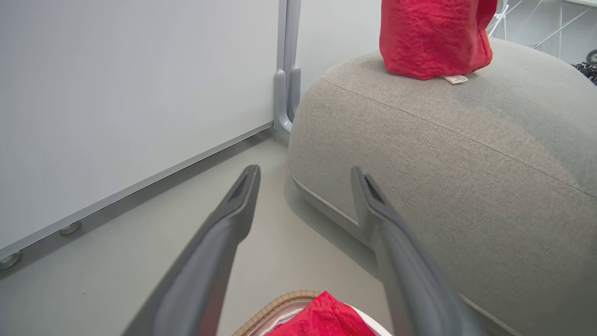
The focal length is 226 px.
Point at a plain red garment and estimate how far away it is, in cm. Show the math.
Pixel: (434, 37)
Edge pixels: (379, 40), (488, 40)
Size in pixels = 488 - 379 = 109 px
Actual size ≈ 15.7 cm
Distance from the camera = focal length · actual size / size in pixels = 226 · 15.7 / 109 = 32.6 cm
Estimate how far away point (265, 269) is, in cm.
44.1
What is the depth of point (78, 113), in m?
0.341
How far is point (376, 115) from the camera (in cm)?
32.5
